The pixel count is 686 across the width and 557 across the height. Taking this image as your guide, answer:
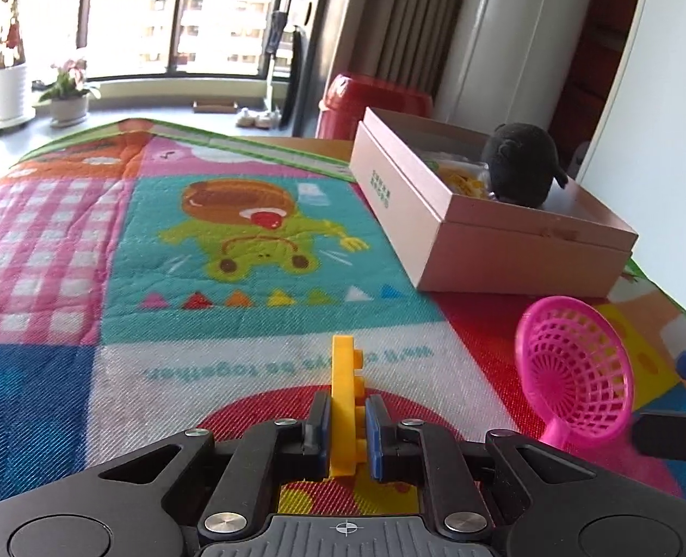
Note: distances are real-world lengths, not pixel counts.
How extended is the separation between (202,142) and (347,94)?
21.39 inches

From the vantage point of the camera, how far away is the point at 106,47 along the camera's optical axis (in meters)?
2.138

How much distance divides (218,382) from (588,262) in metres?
0.273

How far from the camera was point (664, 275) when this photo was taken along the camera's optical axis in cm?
62.8

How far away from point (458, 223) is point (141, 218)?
211 millimetres

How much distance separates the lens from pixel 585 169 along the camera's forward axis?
81.6cm

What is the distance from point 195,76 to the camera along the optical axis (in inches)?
95.71

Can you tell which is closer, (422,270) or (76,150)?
(422,270)

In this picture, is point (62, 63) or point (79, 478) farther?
point (62, 63)

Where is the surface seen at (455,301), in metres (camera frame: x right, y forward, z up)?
(0.072, 0.256, -0.014)

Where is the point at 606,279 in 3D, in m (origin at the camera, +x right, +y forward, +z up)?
(0.224, 0.294, 0.003)

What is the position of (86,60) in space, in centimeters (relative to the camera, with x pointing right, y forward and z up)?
(-167.5, 199.7, 147.0)

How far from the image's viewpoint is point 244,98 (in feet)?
8.335

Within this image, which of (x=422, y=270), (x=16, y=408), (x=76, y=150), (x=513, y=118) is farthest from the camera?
(x=513, y=118)

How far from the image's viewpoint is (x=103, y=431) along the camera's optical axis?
13.2 cm

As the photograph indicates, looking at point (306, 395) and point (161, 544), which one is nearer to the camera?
point (161, 544)

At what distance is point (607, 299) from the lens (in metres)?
0.310

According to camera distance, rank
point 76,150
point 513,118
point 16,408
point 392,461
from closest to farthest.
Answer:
point 392,461 < point 16,408 < point 76,150 < point 513,118

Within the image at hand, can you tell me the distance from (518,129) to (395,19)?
2.934ft

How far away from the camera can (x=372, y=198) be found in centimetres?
33.3

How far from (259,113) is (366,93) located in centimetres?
159.9

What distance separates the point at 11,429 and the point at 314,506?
129 mm

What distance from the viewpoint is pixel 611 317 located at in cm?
28.8
